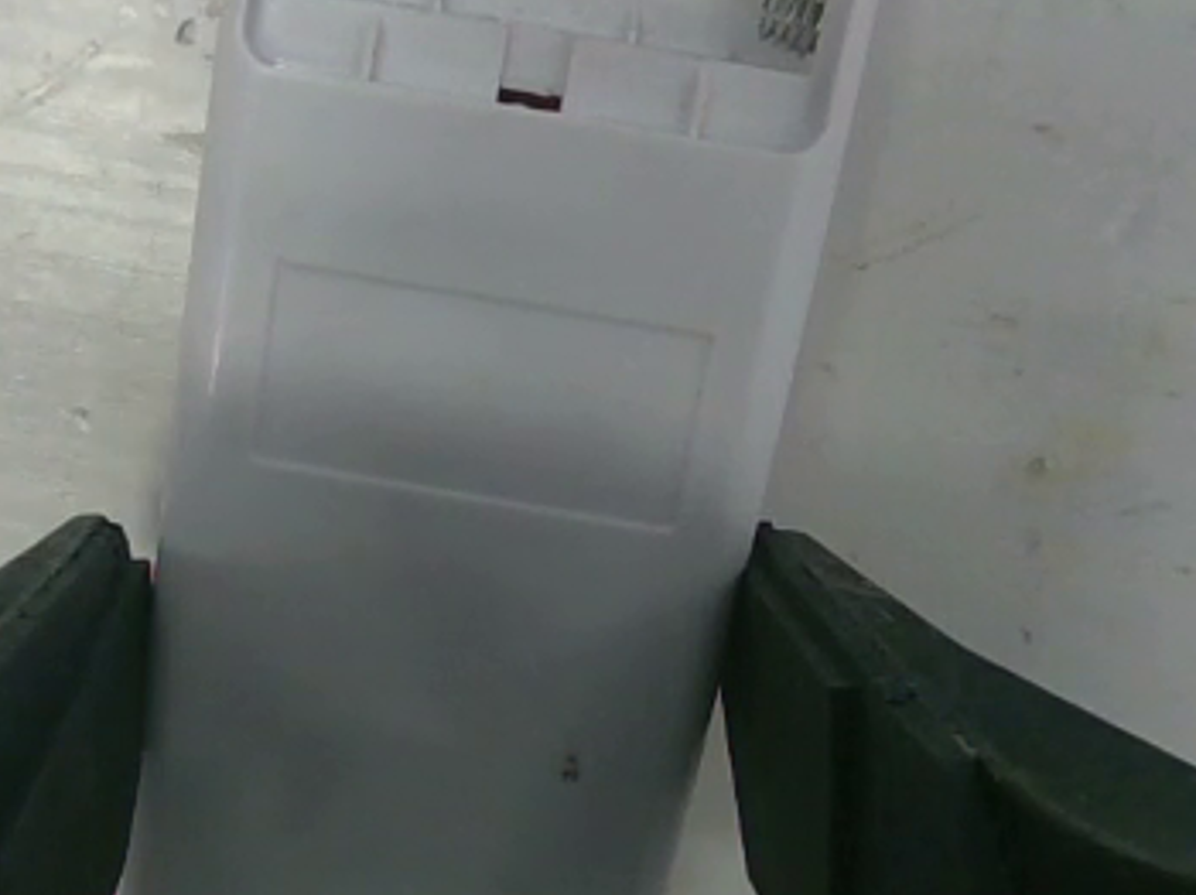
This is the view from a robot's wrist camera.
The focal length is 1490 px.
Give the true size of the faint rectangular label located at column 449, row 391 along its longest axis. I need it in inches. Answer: 1.5 in
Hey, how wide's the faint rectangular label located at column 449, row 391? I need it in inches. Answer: 0.7 in
